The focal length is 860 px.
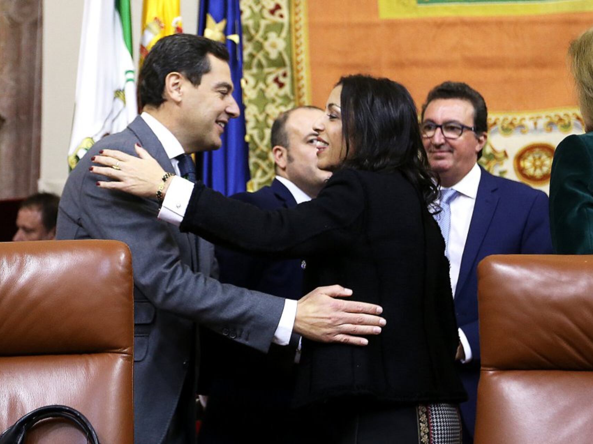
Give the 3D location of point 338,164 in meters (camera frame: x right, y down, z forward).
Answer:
(0.10, -0.14, 2.13)

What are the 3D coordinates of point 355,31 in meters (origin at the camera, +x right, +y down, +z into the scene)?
(0.28, -0.91, 4.12)

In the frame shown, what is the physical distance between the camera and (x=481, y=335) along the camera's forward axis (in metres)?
1.68

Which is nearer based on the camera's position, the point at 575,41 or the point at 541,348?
the point at 541,348

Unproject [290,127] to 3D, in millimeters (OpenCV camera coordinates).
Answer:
(-24, -368, 3330)

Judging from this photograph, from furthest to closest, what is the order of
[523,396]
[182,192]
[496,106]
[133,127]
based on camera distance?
[496,106] > [133,127] > [182,192] > [523,396]

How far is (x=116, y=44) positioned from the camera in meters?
3.80

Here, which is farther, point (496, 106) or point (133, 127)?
point (496, 106)

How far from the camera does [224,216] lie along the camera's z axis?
1.90m

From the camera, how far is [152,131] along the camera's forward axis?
2.37m

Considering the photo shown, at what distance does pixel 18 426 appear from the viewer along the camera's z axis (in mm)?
1572

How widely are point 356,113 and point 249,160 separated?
2.00 meters

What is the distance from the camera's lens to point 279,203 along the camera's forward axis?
2898 mm

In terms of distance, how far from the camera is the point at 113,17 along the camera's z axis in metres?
3.80

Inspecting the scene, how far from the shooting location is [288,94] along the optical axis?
407 centimetres

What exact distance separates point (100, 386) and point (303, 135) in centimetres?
178

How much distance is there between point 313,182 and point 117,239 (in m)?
1.12

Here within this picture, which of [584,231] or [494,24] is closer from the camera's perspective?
[584,231]

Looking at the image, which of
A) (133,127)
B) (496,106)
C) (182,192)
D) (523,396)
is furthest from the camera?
(496,106)

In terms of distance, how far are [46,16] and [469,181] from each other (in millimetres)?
2485

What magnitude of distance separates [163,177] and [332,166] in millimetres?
425

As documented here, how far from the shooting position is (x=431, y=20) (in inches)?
162

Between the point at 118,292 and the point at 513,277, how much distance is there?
2.52ft
